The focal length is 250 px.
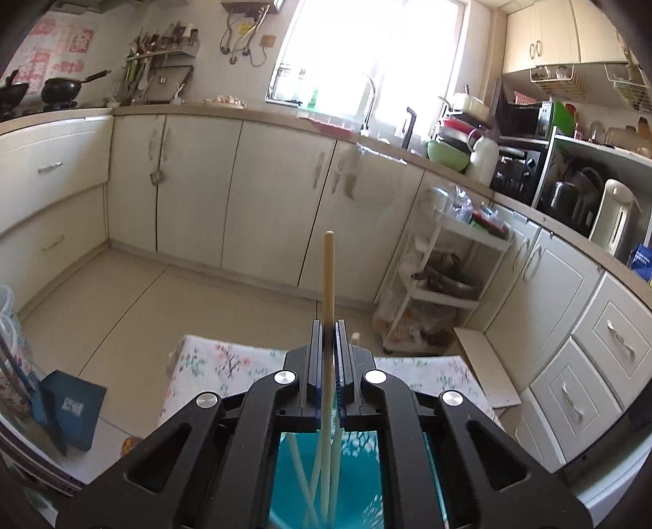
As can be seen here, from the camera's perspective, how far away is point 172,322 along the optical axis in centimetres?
82.7

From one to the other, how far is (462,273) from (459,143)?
643mm

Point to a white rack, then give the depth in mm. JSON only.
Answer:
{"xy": [444, 280], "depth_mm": 842}

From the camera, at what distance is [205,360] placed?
0.290 meters

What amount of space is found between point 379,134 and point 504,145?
74.5 centimetres

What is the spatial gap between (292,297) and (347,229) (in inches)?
16.80

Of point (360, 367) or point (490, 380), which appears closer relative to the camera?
point (360, 367)

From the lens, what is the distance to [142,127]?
0.761 meters

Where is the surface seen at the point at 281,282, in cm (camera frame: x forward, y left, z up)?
(113.5, 19.8, -7.5)

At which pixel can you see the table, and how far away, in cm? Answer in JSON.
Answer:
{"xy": [228, 358], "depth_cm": 30.8}

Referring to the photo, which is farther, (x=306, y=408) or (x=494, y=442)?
(x=306, y=408)

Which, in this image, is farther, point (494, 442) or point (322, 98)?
point (322, 98)

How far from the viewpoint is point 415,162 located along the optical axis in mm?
882

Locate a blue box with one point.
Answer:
[69,407]

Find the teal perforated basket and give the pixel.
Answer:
[294, 480]

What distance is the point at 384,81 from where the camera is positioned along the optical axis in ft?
3.899

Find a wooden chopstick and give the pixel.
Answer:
(328, 276)

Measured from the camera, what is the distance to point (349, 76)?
3.860ft

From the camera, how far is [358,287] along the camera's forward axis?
1139 millimetres

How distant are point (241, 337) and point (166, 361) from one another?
309mm

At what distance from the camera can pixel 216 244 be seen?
3.419ft

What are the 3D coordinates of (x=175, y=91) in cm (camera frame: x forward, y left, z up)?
(98.7, 85.8, 100.2)
